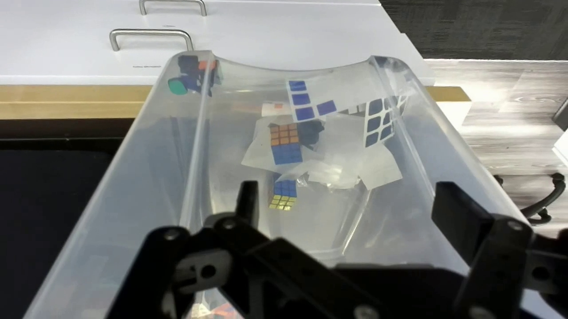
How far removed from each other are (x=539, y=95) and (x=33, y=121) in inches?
75.20

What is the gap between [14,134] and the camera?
1.218ft

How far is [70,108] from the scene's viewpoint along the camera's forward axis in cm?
38.1

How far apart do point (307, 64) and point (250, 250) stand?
399mm

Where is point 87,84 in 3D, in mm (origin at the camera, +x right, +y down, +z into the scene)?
(-246, -95, 405)

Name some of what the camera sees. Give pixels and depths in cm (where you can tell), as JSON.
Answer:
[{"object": "orange-and-blue puzzle cube", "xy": [286, 144]}, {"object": "blue-and-yellow puzzle cube", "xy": [284, 194]}, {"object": "white drawers", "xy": [84, 50], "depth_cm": 46.2}]

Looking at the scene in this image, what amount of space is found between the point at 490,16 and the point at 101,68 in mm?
1392

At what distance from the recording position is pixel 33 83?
1.343 feet

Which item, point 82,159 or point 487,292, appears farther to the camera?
point 82,159

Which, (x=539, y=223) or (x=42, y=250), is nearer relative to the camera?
(x=42, y=250)

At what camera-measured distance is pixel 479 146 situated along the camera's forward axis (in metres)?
1.763

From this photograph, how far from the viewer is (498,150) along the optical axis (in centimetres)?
179.2

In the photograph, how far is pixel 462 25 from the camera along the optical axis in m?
1.277

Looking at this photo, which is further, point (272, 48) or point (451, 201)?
point (272, 48)

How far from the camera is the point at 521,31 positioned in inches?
51.45

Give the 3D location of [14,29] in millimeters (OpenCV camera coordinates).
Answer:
(-416, -203, 501)

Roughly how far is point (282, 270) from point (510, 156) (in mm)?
2149

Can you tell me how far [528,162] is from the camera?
6.130 feet
